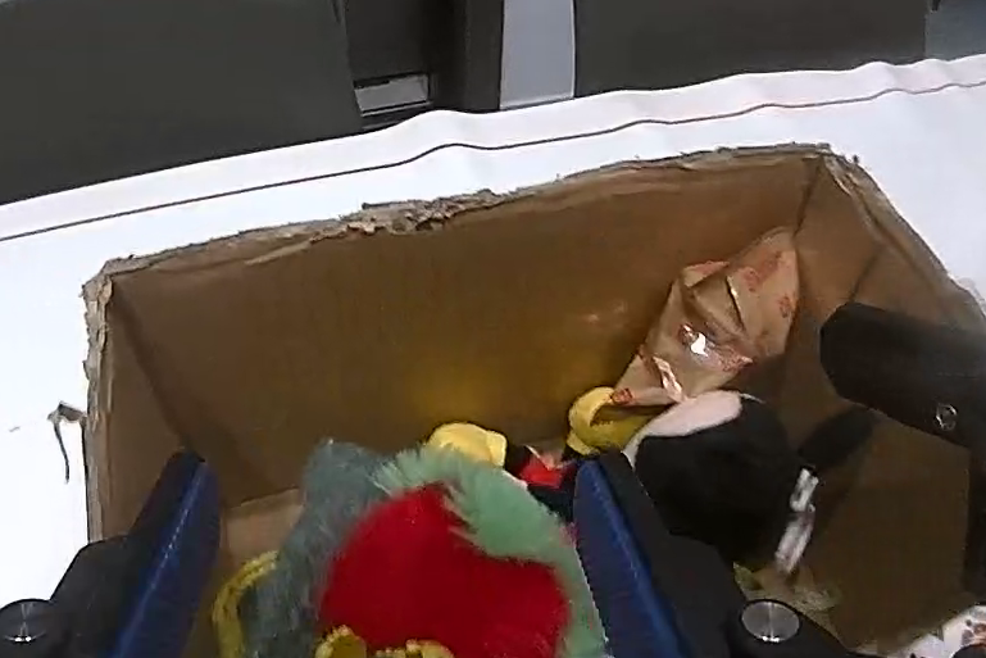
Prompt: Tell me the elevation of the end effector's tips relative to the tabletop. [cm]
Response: approx. 18 centimetres

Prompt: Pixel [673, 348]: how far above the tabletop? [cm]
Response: approx. 10 centimetres

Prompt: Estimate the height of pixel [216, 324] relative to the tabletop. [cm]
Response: approx. 12 centimetres

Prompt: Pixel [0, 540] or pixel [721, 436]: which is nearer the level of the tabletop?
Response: pixel [0, 540]

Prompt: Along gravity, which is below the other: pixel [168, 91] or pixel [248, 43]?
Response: pixel [168, 91]

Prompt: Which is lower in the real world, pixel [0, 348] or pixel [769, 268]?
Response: pixel [0, 348]

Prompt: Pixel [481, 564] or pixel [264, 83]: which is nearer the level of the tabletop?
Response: pixel [264, 83]

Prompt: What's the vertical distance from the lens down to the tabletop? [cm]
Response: approx. 30 centimetres

